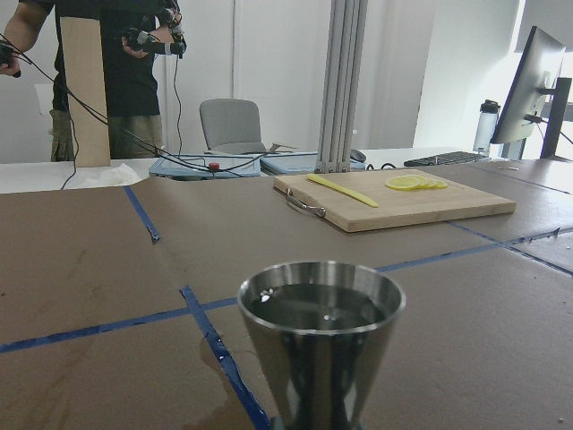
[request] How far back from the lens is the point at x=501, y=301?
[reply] 40.0 cm
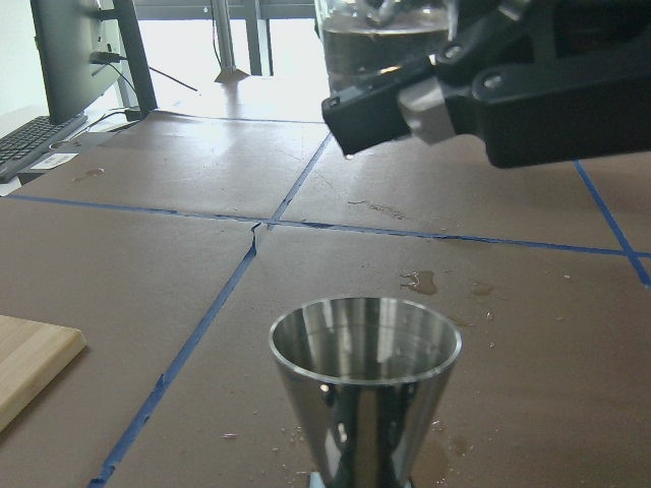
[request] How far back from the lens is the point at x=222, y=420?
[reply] 33.3 cm
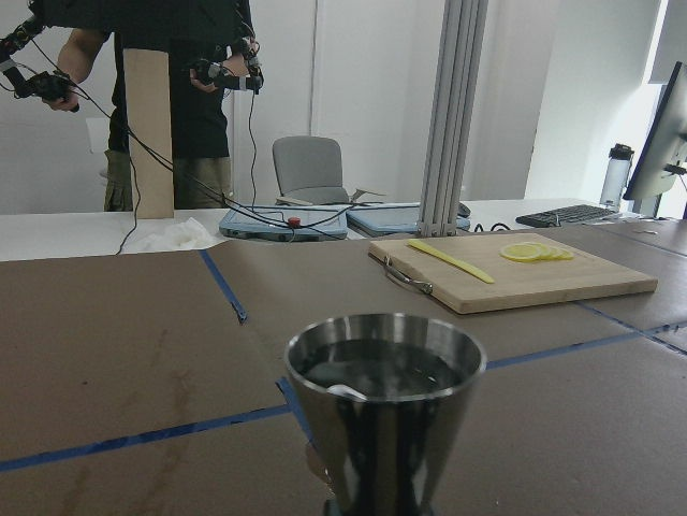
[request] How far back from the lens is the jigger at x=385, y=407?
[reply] 16.0 cm
